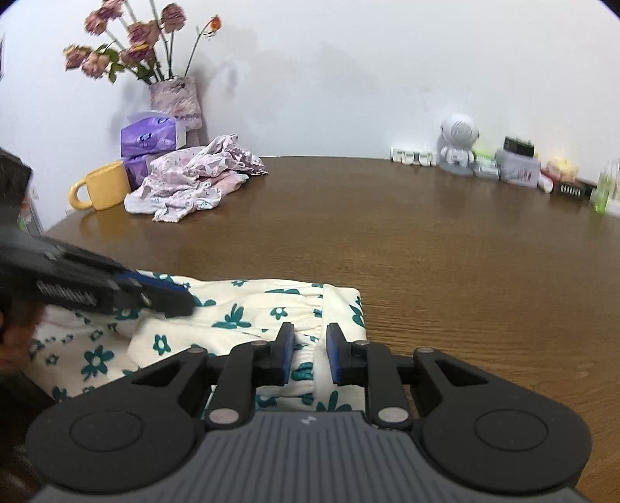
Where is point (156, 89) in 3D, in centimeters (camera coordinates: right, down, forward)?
(-37.5, -42.3, 54.2)

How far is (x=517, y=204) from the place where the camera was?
1.344 ft

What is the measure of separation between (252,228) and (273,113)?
17.34 inches

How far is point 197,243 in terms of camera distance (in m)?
0.325

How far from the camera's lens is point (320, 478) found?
0.123 ft

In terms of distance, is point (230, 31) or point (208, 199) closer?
point (208, 199)

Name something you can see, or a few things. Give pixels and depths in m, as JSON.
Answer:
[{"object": "yellow mug", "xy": [103, 190], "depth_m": 0.462}, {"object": "brown table", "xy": [426, 252], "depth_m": 0.288}]

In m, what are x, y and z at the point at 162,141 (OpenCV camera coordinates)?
(-0.312, -0.256, 0.517)

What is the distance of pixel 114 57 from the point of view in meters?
0.454

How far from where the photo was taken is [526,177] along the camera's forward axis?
496mm

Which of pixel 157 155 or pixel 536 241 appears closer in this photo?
pixel 536 241

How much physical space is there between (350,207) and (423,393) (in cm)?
33.6

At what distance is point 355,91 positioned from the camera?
1.895 feet

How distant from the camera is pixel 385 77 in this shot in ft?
1.779

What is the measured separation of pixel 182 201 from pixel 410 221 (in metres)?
0.326

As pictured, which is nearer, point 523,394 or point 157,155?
point 523,394

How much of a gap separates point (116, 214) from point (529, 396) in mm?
578

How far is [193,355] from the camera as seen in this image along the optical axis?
83 millimetres
